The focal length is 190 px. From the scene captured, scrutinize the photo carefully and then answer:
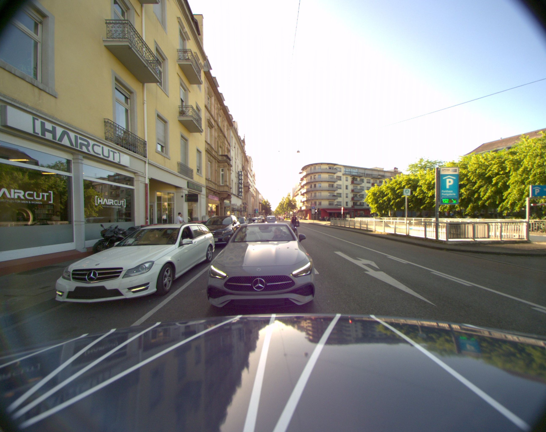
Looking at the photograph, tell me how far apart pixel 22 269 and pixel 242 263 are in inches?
257

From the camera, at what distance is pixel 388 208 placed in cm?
3095

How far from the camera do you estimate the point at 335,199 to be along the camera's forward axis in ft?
205

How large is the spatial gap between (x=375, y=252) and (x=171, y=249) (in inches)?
316

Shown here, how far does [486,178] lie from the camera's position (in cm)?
1762

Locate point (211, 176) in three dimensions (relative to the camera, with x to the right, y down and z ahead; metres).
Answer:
(-6.91, -4.66, 21.29)

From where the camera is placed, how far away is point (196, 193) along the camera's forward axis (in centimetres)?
1730

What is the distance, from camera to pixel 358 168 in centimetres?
6682

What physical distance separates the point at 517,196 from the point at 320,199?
1839 inches

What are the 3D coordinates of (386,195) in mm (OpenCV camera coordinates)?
(18194, -3604, 31171)

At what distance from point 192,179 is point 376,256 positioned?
14136 millimetres

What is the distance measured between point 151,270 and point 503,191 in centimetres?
2539

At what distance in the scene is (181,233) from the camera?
529 cm

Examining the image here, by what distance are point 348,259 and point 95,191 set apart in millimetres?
14038

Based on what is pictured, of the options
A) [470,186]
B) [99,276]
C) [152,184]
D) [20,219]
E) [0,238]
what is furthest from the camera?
[470,186]

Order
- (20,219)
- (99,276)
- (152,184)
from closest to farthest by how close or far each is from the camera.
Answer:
(99,276), (20,219), (152,184)

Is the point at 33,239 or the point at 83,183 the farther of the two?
the point at 83,183

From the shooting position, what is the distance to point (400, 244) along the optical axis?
11.5m

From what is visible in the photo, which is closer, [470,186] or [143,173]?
[143,173]

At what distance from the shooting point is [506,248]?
8795 mm

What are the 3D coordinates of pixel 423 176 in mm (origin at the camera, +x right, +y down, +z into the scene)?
(20526, -5670, 26365)

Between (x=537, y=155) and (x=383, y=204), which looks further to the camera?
(x=383, y=204)

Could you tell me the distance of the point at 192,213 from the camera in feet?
71.2
